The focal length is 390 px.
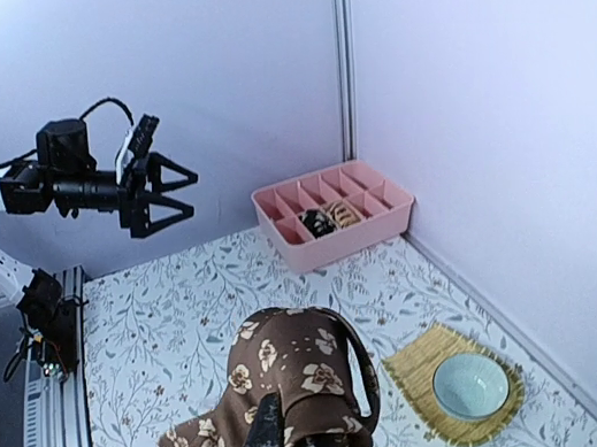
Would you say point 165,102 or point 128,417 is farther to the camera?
point 165,102

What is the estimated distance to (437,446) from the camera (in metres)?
0.47

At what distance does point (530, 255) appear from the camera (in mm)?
558

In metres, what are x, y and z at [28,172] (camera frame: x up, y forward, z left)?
(0.067, 0.455, 0.377)

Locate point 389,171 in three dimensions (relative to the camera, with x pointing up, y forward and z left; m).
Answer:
(0.119, 0.888, -0.211)

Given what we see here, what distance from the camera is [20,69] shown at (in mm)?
587

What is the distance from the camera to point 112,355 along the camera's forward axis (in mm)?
642

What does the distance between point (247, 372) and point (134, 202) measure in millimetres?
419

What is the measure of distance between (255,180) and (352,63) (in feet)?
1.20

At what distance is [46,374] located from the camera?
1.917 feet

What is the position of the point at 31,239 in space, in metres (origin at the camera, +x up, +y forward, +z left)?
(-0.045, 0.768, 0.619)

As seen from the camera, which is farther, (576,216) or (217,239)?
(217,239)

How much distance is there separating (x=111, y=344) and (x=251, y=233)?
0.41m

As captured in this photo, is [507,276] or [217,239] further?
[217,239]

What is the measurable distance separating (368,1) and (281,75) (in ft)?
0.84

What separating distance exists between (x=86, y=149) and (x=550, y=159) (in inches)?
25.27

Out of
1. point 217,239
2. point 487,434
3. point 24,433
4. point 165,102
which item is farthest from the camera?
point 217,239

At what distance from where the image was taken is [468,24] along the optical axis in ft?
1.72

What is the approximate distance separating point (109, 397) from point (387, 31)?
2.803ft

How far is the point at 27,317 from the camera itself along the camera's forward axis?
61.4 cm

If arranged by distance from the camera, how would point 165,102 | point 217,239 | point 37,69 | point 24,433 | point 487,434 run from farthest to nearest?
point 217,239, point 165,102, point 37,69, point 24,433, point 487,434

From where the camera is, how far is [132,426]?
52.4cm

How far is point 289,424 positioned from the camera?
76 millimetres
